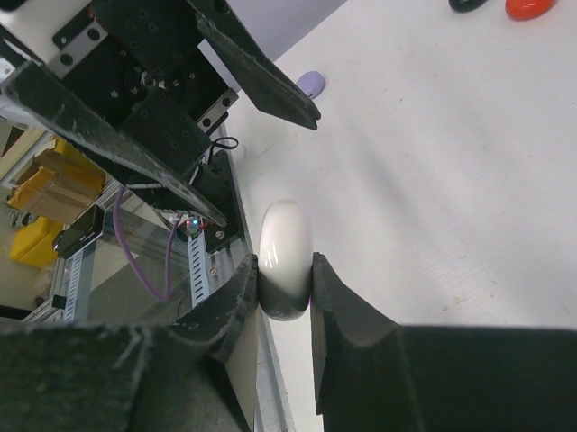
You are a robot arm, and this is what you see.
<question>Give me the width of the white earbud at (285,252), please.</question>
<answer>19 millimeters</answer>
<question>How far is the white earbud at (285,252) from me, looking through this camera?</question>
<answer>122 millimeters</answer>
<question>How long is the white earbud at (285,252), as best you can tell?</question>
<answer>45 millimeters</answer>
